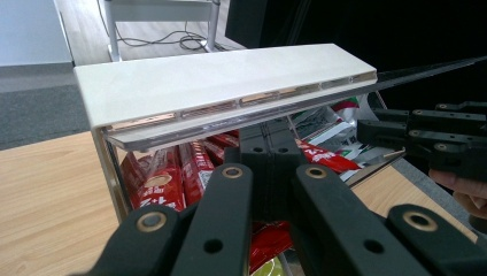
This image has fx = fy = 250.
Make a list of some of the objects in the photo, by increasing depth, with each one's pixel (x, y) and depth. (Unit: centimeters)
- red snack packet: [270, 240]; 13.9 cm
- white storage box: [139, 106]; 14.5 cm
- red snack packet: [156, 178]; 14.8 cm
- red snack packet: [338, 163]; 15.7 cm
- red snack packet: [198, 167]; 15.9 cm
- red snack packet: [215, 152]; 18.7 cm
- red snack packet: [224, 140]; 20.6 cm
- black cable: [190, 36]; 225.7 cm

